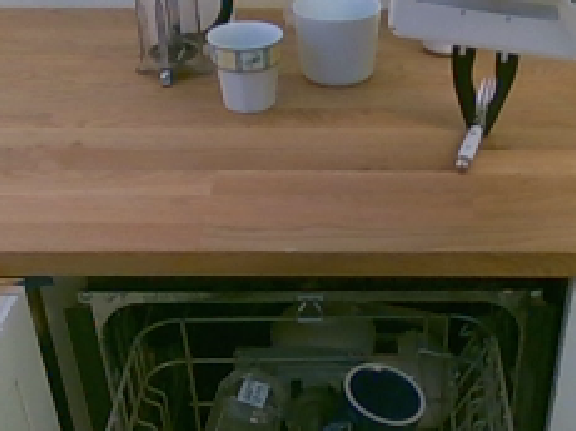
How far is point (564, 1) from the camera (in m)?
0.916
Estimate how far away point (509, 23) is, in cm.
95.3
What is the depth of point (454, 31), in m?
0.979
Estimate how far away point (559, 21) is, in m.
0.933
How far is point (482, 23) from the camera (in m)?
0.964
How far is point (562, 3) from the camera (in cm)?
92.1
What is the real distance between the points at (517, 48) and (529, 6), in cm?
4.3
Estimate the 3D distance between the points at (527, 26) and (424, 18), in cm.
10.3
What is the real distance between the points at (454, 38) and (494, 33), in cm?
4.2
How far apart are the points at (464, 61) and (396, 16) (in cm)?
8.1
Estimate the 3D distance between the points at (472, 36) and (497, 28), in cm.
2.7
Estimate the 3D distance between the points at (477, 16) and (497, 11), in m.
0.021
